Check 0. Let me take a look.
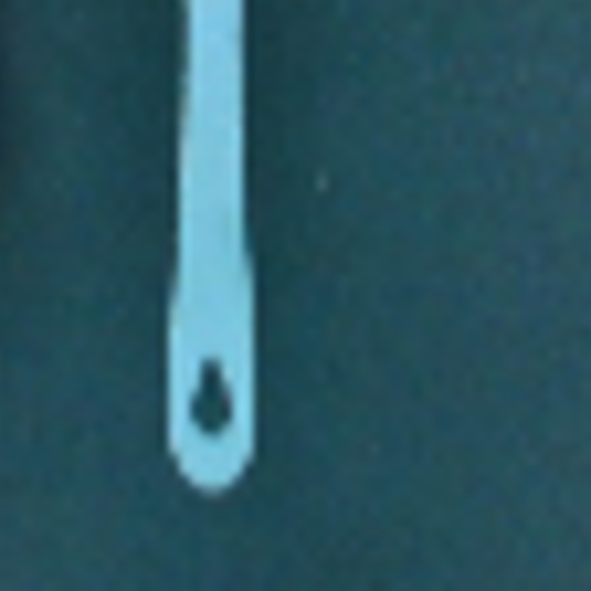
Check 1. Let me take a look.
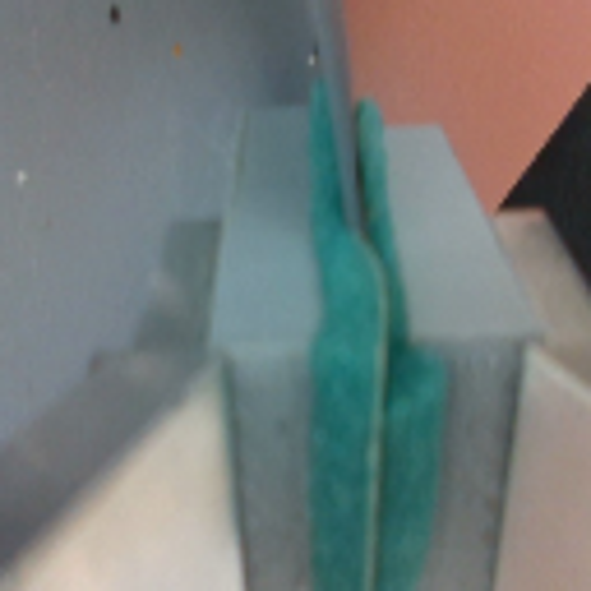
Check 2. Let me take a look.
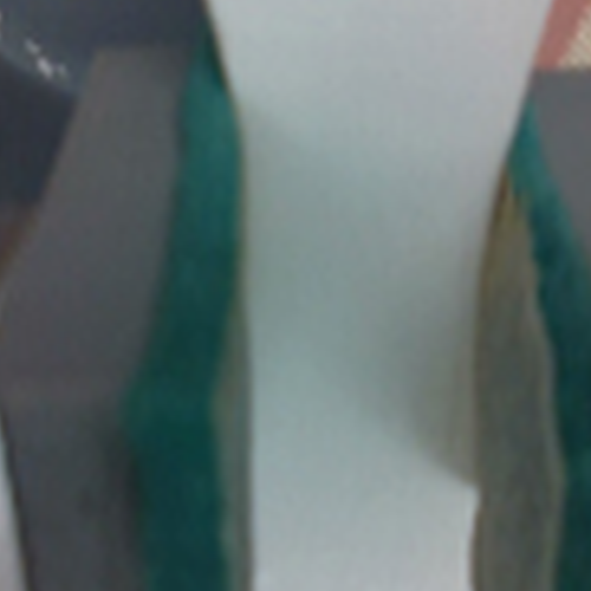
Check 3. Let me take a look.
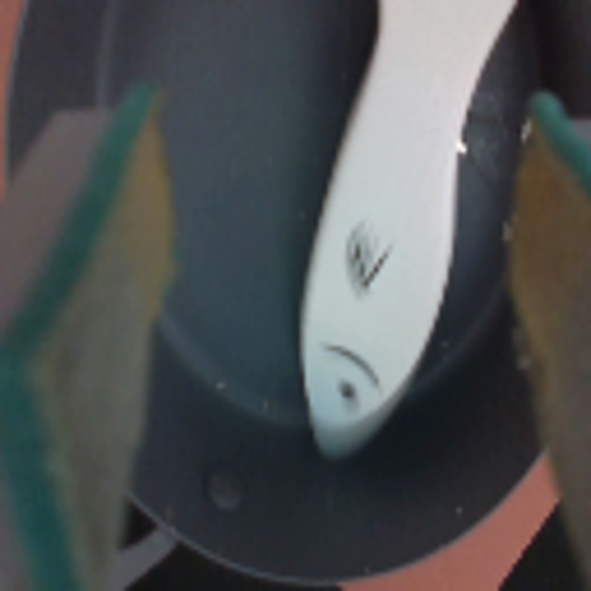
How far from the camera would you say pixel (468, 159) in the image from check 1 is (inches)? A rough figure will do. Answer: 6
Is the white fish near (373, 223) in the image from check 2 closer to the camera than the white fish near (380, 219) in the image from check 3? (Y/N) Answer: Y
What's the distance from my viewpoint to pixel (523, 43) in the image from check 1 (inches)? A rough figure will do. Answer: 6
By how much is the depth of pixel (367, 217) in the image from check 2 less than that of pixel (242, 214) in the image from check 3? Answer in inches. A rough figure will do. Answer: 4
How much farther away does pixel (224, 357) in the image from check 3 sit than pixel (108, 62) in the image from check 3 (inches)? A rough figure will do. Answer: 1
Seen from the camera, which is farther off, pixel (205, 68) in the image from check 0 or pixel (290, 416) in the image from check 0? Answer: pixel (290, 416) in the image from check 0
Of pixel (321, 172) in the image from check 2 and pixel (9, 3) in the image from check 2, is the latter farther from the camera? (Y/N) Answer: Y
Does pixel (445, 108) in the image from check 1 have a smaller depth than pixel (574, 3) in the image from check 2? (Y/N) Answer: Y
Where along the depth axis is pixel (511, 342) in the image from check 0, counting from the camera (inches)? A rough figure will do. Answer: 11
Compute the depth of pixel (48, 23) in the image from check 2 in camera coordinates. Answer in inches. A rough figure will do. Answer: 7
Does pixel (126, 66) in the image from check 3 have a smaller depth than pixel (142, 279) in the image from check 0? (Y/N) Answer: Y
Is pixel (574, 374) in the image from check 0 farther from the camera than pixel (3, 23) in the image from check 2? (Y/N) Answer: Y
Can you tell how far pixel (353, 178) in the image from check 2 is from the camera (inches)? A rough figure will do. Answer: 2
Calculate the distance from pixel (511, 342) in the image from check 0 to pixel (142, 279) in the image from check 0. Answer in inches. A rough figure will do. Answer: 3
